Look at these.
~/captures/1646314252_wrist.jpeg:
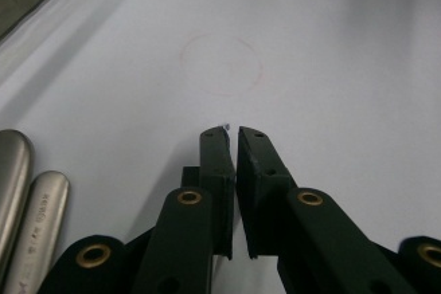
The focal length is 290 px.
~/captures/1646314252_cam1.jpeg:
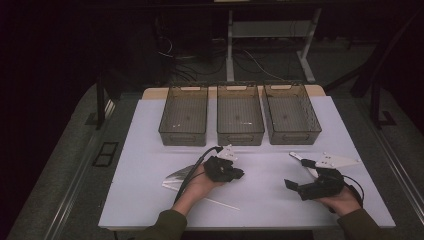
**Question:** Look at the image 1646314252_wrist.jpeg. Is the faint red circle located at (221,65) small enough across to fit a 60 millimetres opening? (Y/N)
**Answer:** Y

